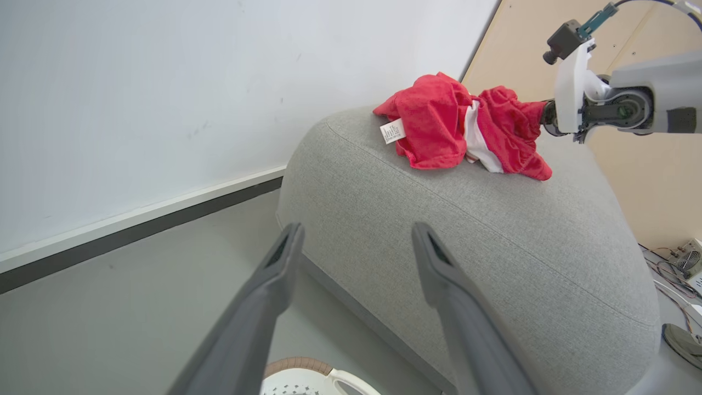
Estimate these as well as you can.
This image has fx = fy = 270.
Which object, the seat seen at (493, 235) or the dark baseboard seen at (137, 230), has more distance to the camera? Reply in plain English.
Between the seat seen at (493, 235) and the dark baseboard seen at (137, 230), the object deeper in the scene is the dark baseboard.

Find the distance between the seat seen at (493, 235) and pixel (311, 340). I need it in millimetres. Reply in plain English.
The seat seen at (493, 235) and pixel (311, 340) sit about 349 millimeters from each other.

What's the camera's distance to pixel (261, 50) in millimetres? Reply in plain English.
The z-distance from the camera to pixel (261, 50) is 500 millimeters.

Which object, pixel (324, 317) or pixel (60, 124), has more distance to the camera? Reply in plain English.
Between pixel (60, 124) and pixel (324, 317), the one that lies farther from the camera is pixel (324, 317).

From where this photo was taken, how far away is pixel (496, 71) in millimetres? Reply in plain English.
The photo places pixel (496, 71) at a depth of 1356 millimeters.

